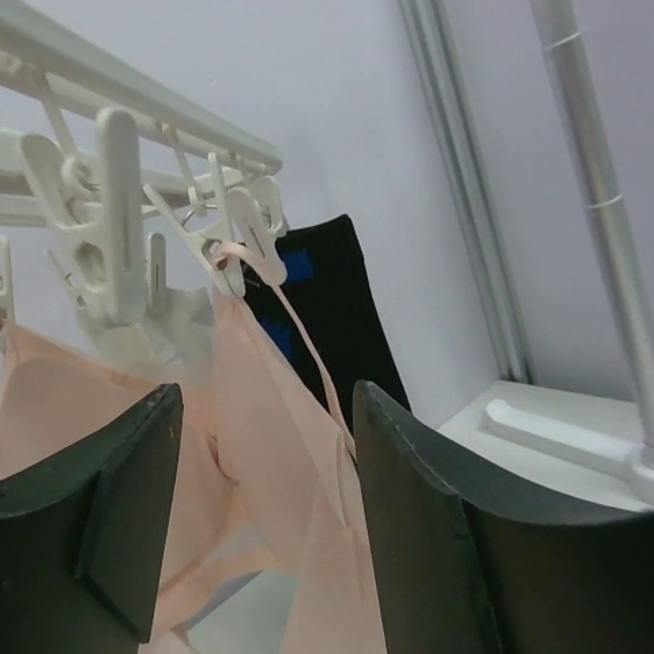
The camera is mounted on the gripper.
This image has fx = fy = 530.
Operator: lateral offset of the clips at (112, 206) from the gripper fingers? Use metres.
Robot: 0.037 metres left
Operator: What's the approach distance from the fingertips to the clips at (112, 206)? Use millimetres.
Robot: Roughly 21 millimetres
